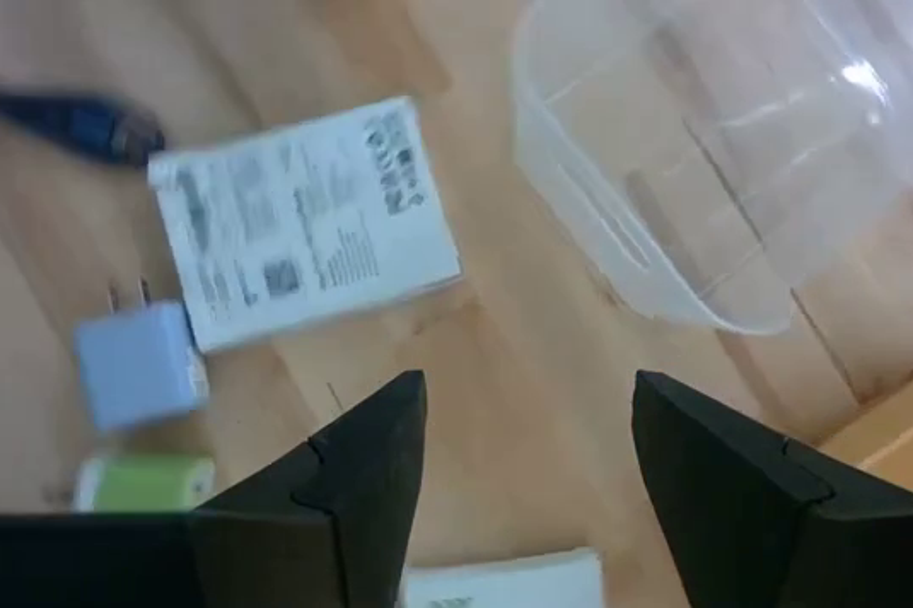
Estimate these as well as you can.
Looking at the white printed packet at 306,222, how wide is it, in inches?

I'd say 4.3 in.

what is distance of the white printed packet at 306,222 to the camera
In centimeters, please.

Around 22.9 cm.

